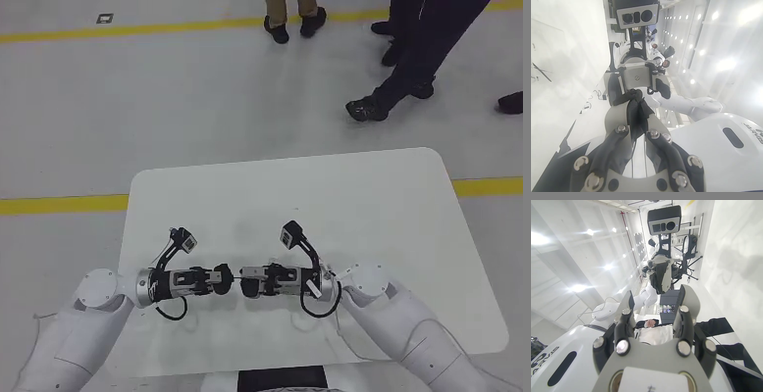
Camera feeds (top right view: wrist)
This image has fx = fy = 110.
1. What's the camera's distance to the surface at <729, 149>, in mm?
319 millimetres
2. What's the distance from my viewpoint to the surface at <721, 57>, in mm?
4629 millimetres
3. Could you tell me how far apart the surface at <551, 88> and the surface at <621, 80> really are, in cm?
18.8 centimetres
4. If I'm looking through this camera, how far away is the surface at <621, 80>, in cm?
18.5 centimetres
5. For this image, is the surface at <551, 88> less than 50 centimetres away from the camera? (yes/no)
Yes
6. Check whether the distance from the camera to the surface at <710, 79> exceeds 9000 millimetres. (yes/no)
No
